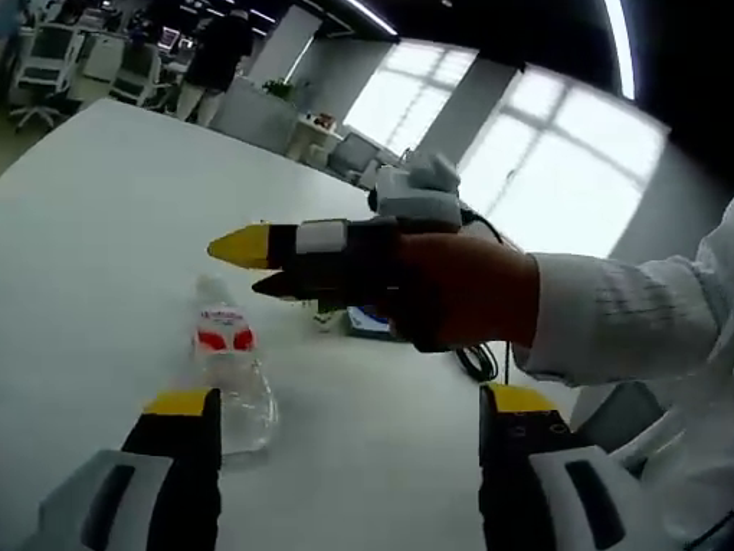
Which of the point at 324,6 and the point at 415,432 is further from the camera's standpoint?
the point at 324,6

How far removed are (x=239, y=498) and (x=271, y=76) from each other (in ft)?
20.383

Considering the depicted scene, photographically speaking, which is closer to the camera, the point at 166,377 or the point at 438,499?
the point at 166,377

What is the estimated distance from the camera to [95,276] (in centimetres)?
21.3

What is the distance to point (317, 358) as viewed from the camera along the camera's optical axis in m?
0.334

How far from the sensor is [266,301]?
0.362 meters

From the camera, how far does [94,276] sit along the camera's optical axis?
8.29 inches

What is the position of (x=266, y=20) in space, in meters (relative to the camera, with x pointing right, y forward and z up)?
(-1.866, 4.067, 4.888)

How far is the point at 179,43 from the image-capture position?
1.963 metres

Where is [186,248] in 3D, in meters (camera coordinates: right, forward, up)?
(-0.232, 0.341, 0.033)

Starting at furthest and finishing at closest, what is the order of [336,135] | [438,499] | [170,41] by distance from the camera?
[336,135], [170,41], [438,499]

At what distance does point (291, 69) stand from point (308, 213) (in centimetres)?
580.8

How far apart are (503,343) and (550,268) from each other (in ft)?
2.074

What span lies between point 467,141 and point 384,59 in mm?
2467

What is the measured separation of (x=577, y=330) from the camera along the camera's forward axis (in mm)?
166

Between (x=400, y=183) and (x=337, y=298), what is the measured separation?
0.099 m

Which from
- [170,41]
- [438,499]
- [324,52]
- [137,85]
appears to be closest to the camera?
[438,499]

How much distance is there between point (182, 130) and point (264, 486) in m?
0.887

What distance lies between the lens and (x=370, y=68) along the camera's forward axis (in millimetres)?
4147

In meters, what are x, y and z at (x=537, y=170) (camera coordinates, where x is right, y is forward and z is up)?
(1.558, 2.315, 0.919)

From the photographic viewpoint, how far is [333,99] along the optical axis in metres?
4.719

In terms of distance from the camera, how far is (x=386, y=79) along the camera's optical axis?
3.876 meters

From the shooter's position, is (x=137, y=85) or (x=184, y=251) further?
(x=137, y=85)
